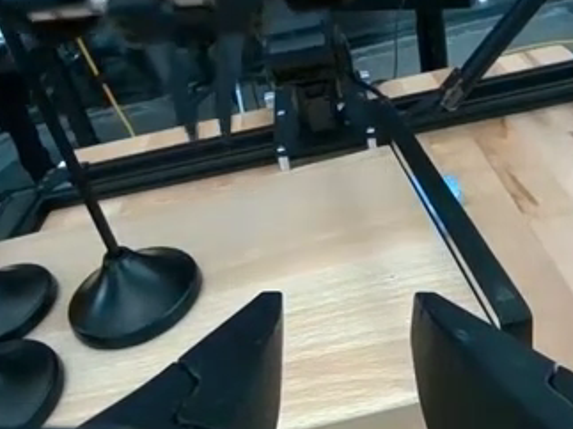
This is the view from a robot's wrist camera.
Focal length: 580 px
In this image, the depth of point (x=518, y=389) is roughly 2.7 inches.
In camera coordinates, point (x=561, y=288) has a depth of 17.6 inches.
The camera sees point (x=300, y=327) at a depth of 10.4 inches.
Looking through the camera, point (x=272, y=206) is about 13.9 inches away.
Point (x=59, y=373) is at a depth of 10.4 inches.
